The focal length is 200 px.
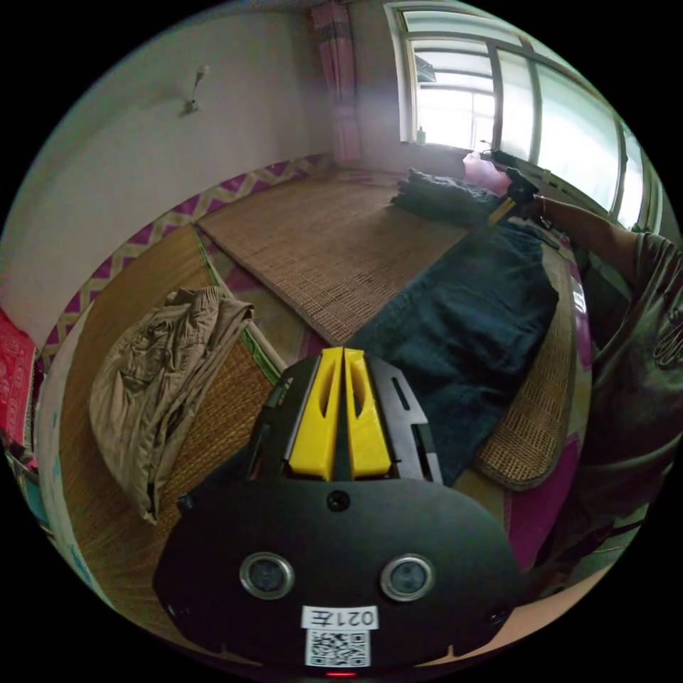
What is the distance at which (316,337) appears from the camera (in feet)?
1.475

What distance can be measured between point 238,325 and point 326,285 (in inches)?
9.94

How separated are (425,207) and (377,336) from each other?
2.633 ft

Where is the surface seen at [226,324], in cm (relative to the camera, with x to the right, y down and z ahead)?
(-27.5, -5.5, 41.5)

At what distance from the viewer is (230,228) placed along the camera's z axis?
947 mm

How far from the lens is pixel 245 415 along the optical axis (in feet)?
1.075

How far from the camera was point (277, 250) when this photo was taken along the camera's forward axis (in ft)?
2.264

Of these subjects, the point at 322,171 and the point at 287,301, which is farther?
the point at 322,171

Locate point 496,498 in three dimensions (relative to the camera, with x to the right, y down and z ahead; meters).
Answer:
(0.262, 0.261, 0.228)

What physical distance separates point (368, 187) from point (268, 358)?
4.902 feet

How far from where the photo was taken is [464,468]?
269 millimetres

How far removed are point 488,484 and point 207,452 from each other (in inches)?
19.82

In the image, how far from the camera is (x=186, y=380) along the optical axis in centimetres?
32.9

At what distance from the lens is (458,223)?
2.443 ft

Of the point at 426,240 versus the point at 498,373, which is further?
the point at 426,240

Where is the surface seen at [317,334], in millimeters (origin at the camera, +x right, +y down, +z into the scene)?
(-64, -31, 455)

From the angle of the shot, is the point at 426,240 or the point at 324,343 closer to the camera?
the point at 324,343

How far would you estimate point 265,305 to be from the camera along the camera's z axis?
53.0cm

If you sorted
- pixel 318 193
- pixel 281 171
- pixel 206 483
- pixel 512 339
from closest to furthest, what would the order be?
pixel 206 483 < pixel 512 339 < pixel 318 193 < pixel 281 171

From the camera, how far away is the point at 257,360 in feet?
1.287

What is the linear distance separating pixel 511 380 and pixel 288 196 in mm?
1685

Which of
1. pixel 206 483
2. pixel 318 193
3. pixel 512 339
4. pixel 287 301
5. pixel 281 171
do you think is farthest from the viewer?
pixel 281 171

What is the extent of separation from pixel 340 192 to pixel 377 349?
51.69 inches
